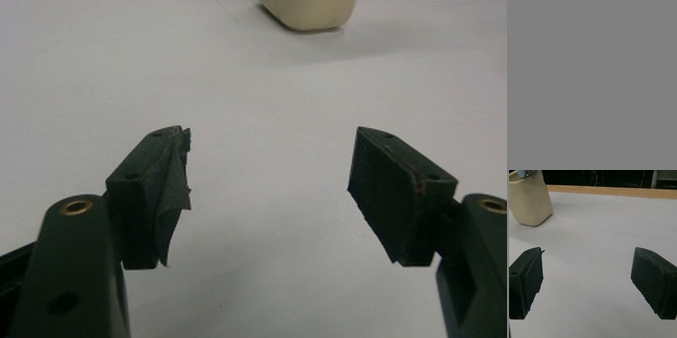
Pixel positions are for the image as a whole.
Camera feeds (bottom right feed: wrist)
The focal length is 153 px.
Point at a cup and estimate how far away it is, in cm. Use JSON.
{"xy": [525, 201], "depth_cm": 31.6}
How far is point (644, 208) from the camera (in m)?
0.340
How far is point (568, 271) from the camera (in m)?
0.246
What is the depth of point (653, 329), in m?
0.166
